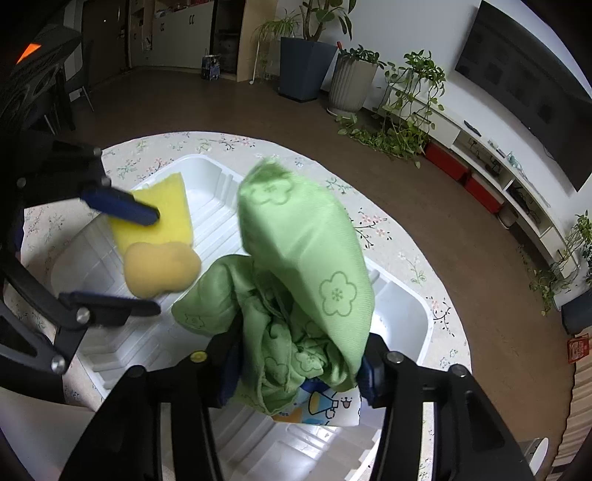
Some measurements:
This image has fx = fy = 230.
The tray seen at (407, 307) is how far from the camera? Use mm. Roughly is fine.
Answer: 158 millimetres
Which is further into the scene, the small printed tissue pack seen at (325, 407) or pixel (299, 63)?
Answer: pixel (299, 63)
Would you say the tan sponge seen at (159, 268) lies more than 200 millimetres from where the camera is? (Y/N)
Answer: N
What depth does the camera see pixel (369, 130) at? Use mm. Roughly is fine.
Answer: 1308 millimetres
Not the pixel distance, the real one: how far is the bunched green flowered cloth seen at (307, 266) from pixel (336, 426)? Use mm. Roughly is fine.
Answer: 105 millimetres
